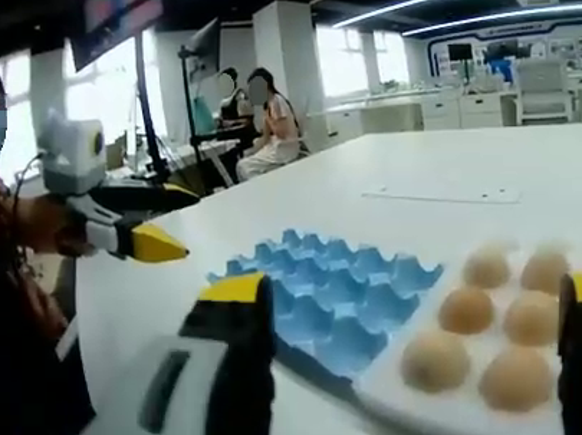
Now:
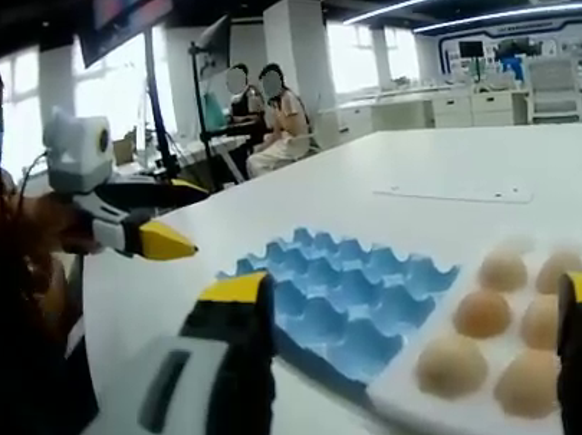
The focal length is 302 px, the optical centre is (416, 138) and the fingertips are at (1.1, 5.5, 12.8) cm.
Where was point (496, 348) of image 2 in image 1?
[480, 343]
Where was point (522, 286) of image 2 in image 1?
[506, 283]
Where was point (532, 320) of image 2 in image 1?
[516, 317]
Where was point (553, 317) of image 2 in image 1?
[546, 316]
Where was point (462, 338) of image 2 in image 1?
[446, 334]
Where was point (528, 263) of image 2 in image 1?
[512, 261]
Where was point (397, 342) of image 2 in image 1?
[382, 339]
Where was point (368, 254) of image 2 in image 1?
[355, 254]
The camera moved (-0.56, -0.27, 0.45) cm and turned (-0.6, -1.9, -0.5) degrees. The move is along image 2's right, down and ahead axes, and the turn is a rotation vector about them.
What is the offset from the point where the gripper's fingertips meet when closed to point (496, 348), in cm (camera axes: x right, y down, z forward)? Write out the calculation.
In image 1: (480, 343)
Lens distortion: too large to triangulate
Depth ≈ 15.3 cm
Right of the camera ≈ 5.1 cm
Down from the camera ≈ 13.4 cm
From the fingertips = (right, down, depth) − fingertips = (5.1, 13.4, 15.3) − (1.1, 5.5, 12.8) = (4.0, 7.9, 2.5) cm
Would the fingertips close on that exact spot? no
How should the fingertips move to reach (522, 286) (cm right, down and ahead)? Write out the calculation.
In image 1: (506, 283)
Lens distortion: too large to triangulate
Depth ≈ 20.5 cm
Right of the camera ≈ 8.3 cm
Down from the camera ≈ 11.6 cm
From the fingertips = (right, down, depth) − fingertips = (8.3, 11.6, 20.5) − (1.1, 5.5, 12.8) = (7.2, 6.1, 7.7) cm
Would the fingertips close on that exact spot? no
